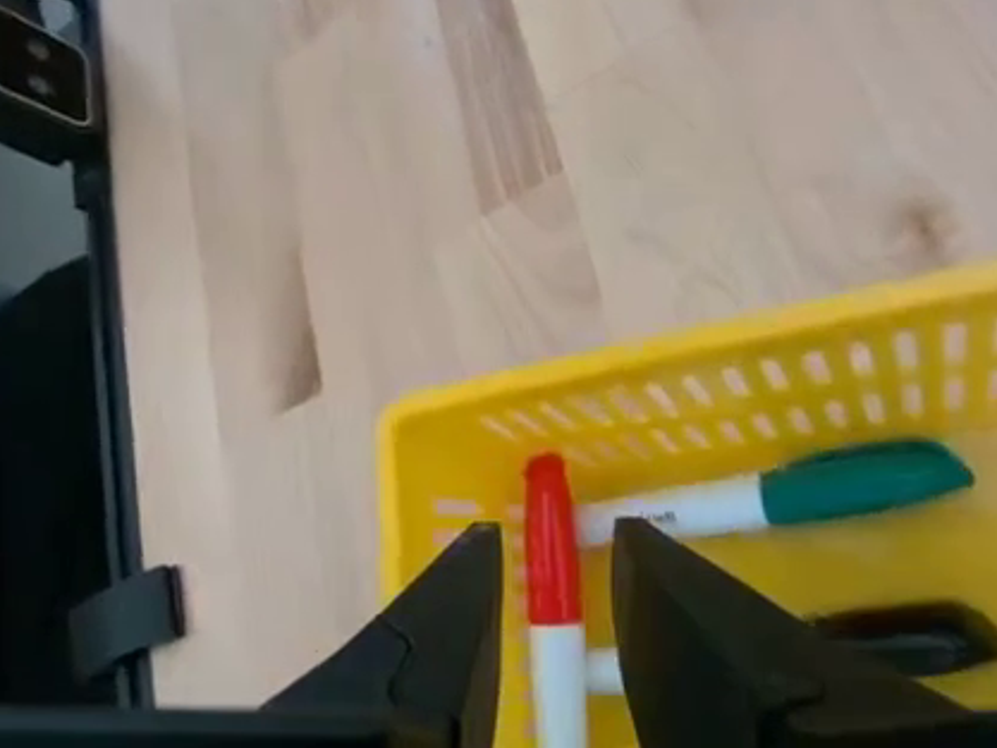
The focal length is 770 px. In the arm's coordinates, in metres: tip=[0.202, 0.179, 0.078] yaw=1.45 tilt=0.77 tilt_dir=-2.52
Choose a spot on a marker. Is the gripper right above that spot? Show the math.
Marker: at (558, 648)
Spot straight below the gripper: (715, 552)
Error right in the image ≈ -0.024 m
Error up in the image ≈ -0.020 m
Image right, in the arm's axes = (cos(yaw), sin(yaw)) = (cos(1.45), sin(1.45)) = (0.121, 0.993)
Image up, in the arm's axes = (-sin(yaw), cos(yaw)) = (-0.993, 0.121)
Move = error right × image right + error up × image up = -0.024 × (0.121, 0.993) + (-0.020) × (-0.993, 0.121) = (0.017, -0.026) m
Target = tip + move = (0.202, 0.179) + (0.017, -0.026) = (0.219, 0.153) m
Distance to move = √(0.017² + (-0.026)²) = 0.031 m
Lined up (within 0.02 m)? 0.031 ≥ 0.02, so no
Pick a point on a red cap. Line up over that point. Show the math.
Red cap: at (553, 581)
Spot straight below the gripper: (715, 552)
Error right in the image ≈ -0.024 m
Error up in the image ≈ -0.007 m
Image right, in the arm's axes = (cos(yaw), sin(yaw)) = (cos(1.45), sin(1.45)) = (0.121, 0.993)
Image up, in the arm's axes = (-sin(yaw), cos(yaw)) = (-0.993, 0.121)
Move = error right × image right + error up × image up = -0.024 × (0.121, 0.993) + (-0.007) × (-0.993, 0.121) = (0.004, -0.025) m
Target = tip + move = (0.202, 0.179) + (0.004, -0.025) = (0.206, 0.154) m
Distance to move = √(0.004² + (-0.025)²) = 0.025 m
Lined up to begin with (within 0.02 m)? 0.025 ≥ 0.02, so no
